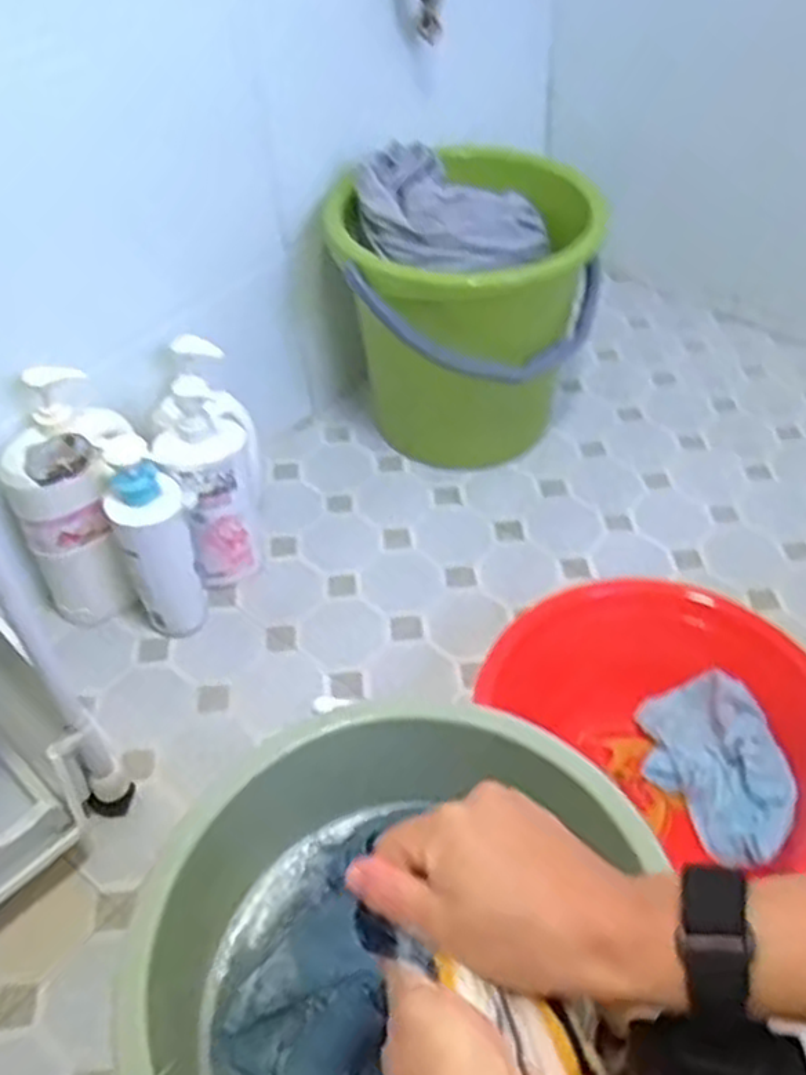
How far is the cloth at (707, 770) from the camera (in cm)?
88.0
